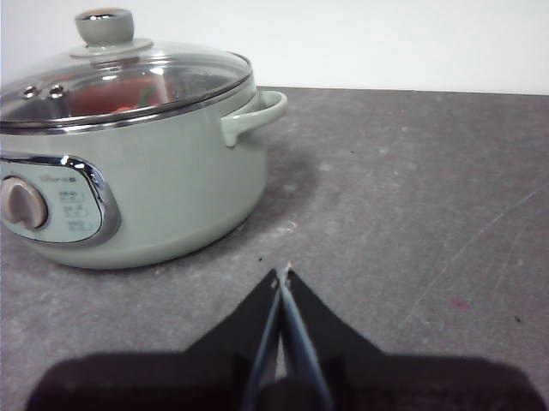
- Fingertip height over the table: 13 centimetres
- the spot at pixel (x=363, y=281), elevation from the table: 0 centimetres
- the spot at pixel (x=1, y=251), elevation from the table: 0 centimetres
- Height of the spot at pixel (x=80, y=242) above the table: 5 centimetres
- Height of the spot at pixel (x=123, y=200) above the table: 8 centimetres
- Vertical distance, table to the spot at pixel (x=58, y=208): 8 centimetres
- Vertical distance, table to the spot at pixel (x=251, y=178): 6 centimetres
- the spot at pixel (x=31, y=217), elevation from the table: 8 centimetres
